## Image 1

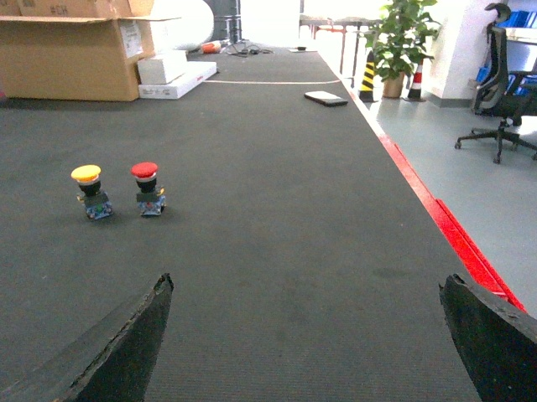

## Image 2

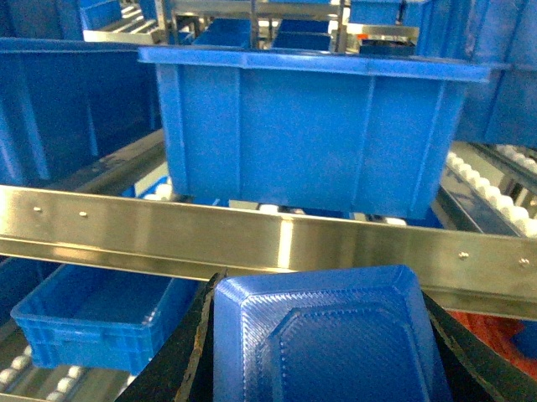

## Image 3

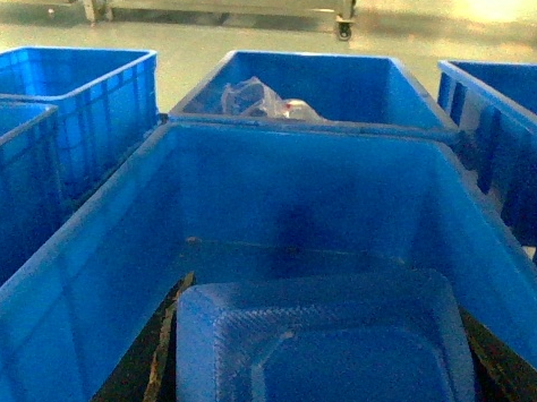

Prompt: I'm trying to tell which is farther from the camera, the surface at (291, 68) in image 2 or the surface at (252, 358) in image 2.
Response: surface at (291, 68) in image 2

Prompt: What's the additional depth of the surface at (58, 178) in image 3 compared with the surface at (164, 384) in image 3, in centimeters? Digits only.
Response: 51.8

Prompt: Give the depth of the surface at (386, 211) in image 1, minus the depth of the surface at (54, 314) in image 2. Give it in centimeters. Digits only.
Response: -27.7

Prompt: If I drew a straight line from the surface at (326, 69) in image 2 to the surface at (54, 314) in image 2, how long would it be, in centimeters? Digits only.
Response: 87.1

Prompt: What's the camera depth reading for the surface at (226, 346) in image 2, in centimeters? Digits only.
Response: 6.8

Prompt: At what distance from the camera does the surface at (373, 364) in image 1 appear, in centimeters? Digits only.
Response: 31.4

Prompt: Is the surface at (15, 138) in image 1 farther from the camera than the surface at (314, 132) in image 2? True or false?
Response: True

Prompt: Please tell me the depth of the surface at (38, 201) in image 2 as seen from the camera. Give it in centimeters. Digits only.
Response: 37.5

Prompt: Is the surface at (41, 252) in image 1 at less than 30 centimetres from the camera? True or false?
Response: False

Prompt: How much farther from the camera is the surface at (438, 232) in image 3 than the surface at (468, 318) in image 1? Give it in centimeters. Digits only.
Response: 36.6

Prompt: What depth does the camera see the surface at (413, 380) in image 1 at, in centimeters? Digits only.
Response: 30.2

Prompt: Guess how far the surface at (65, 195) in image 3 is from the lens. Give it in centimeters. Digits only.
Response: 62.2

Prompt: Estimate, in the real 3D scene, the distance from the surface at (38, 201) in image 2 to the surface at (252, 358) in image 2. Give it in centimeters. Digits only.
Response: 40.7

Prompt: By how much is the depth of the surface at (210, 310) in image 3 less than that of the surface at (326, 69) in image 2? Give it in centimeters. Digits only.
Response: 24.8

